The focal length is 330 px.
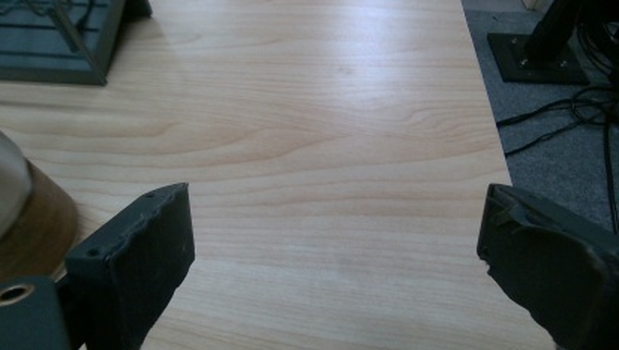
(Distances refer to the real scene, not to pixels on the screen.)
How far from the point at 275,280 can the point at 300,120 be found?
0.332 ft

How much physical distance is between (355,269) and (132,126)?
0.16m

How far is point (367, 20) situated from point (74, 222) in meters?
0.25

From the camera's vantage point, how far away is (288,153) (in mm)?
192

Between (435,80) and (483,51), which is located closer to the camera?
(435,80)

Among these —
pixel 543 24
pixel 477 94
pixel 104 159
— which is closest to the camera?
pixel 104 159

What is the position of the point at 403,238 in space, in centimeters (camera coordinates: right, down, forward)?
(4.6, 3.1, 16.0)

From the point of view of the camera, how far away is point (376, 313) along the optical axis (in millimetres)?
140

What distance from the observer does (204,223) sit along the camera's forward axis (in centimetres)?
16.6

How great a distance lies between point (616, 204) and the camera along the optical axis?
91.4 centimetres

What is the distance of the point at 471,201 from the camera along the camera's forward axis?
0.560 feet

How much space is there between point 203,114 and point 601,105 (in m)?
1.42

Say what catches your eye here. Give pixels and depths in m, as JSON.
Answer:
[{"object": "cup", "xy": [6, 192], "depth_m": 0.121}]

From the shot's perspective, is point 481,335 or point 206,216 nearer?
point 481,335

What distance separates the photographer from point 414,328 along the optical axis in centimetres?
13.7

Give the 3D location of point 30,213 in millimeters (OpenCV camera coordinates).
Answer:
(-114, 16, 131)

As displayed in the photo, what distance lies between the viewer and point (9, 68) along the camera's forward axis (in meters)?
0.23

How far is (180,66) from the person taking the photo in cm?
24.1
